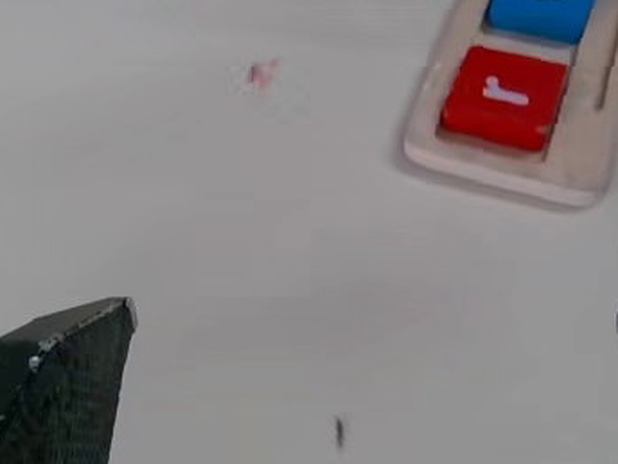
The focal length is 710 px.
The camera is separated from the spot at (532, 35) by 9 inches.
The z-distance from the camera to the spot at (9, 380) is 3 inches.
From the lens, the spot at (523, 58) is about 8 inches away.
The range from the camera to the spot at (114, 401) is 4 inches.
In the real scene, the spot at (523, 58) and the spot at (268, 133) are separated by 3 inches, point to point.
